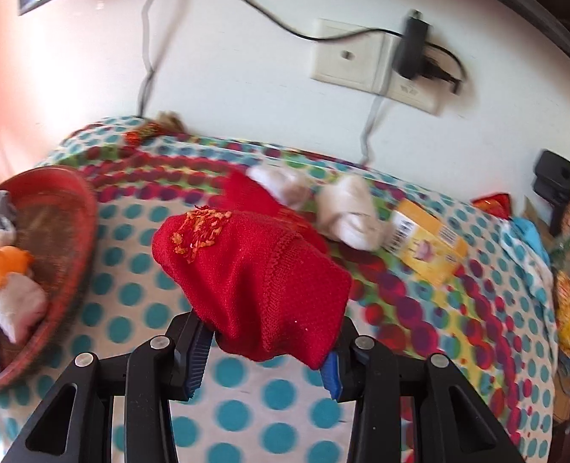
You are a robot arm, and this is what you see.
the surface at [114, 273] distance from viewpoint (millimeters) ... 207
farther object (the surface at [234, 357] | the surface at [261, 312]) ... surface at [234, 357]
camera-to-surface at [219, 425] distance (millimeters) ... 141
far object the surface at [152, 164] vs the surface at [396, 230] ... surface at [152, 164]
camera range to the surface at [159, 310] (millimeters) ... 193
